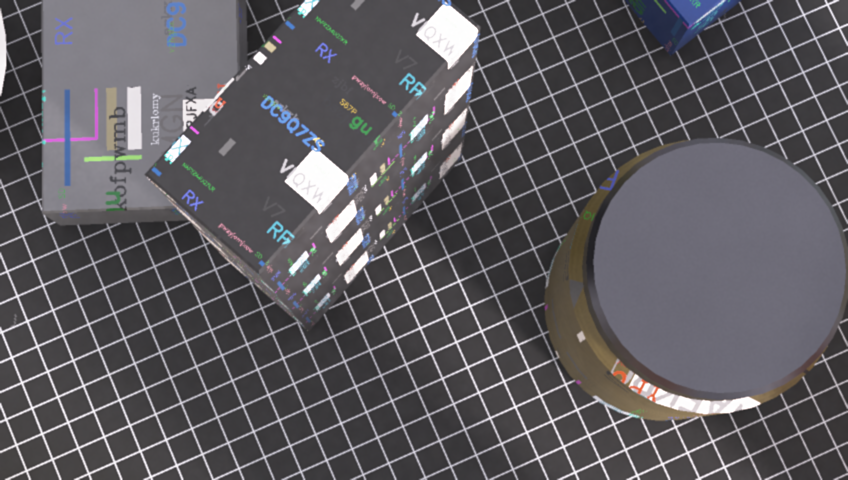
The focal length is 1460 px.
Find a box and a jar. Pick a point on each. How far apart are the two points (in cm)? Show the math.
Box: pixel (326, 143), depth: about 38.4 cm
Jar: pixel (698, 281), depth: about 43.9 cm
Gap in the image plane: about 11.5 cm
Depth gap = 43.9 - 38.4 = 5.5 cm
Straight-line distance = sqrt(gap in the image plane^2 + depth gap^2) = sqrt(11.5^2 + 5.5^2) = 12.7 cm
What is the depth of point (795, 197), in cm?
44.3
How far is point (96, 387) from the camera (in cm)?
54.8
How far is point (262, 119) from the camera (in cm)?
38.5
